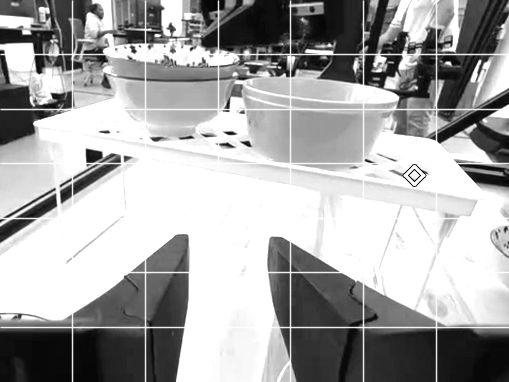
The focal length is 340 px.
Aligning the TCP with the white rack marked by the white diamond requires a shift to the right.
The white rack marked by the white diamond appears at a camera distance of 0.263 meters.
